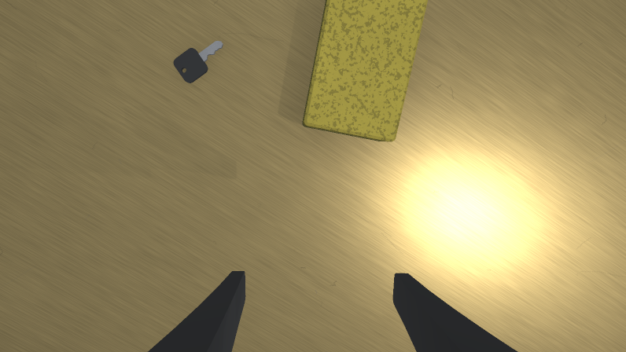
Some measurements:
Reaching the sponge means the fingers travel 0.04 m right, 0.11 m up and 0.12 m forward.
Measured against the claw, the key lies left.
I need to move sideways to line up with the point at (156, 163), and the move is 0.13 m left.
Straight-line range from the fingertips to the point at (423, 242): 0.18 m.
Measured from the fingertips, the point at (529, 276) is 0.26 m away.
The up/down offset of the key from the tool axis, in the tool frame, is 0.12 m up.
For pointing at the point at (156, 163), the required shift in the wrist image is up.
